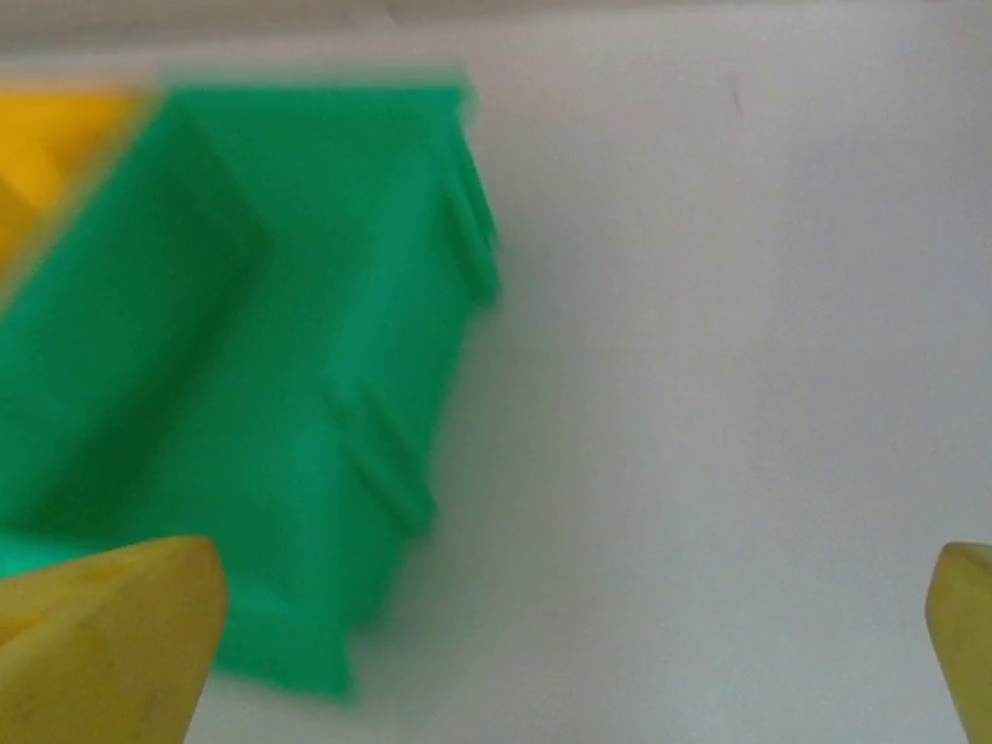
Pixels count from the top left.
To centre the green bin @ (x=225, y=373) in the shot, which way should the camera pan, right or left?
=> Left.
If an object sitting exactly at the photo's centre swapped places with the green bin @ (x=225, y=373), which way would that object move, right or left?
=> Left.
